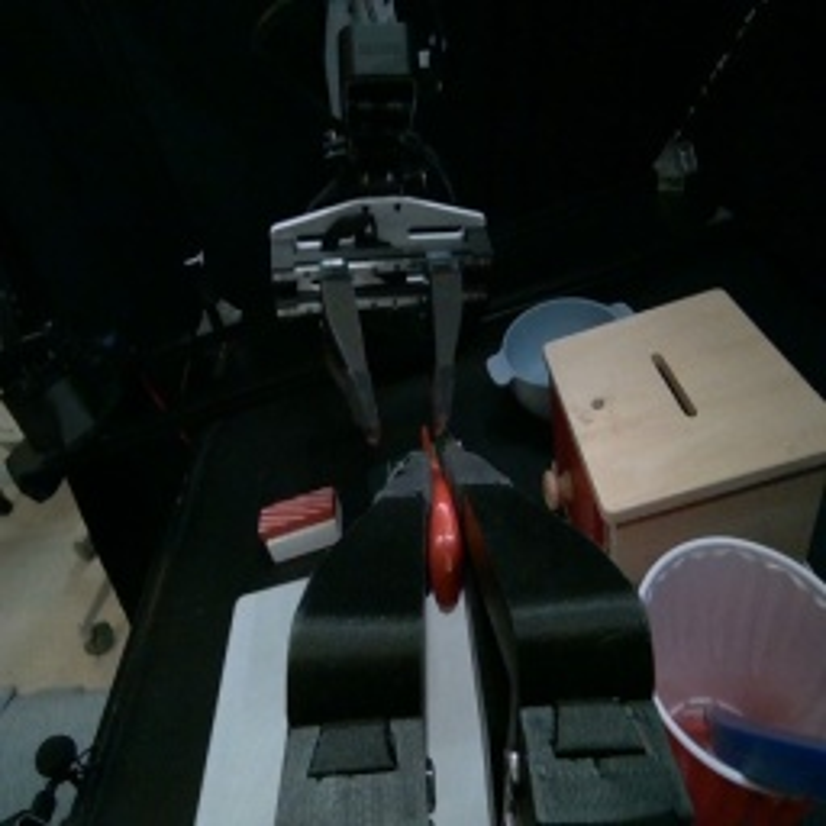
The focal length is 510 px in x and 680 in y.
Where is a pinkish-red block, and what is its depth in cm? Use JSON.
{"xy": [298, 527], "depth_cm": 50.6}
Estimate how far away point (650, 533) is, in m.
0.326
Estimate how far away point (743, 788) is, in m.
0.218
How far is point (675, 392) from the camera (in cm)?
36.8
